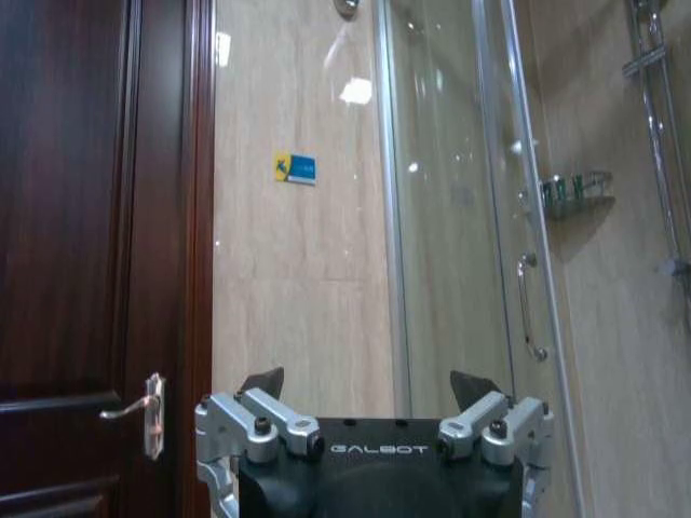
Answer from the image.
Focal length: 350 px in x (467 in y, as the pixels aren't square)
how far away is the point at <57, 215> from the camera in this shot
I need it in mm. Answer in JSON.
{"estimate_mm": 819}

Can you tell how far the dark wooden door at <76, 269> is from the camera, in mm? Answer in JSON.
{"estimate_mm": 816}

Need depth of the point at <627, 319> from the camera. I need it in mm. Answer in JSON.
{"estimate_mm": 1264}

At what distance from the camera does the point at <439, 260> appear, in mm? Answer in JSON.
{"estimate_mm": 956}

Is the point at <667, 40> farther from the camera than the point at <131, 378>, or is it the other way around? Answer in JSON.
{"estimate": "point at <667, 40>"}

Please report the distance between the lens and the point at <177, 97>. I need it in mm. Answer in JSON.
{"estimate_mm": 975}

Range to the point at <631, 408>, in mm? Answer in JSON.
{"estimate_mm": 1234}

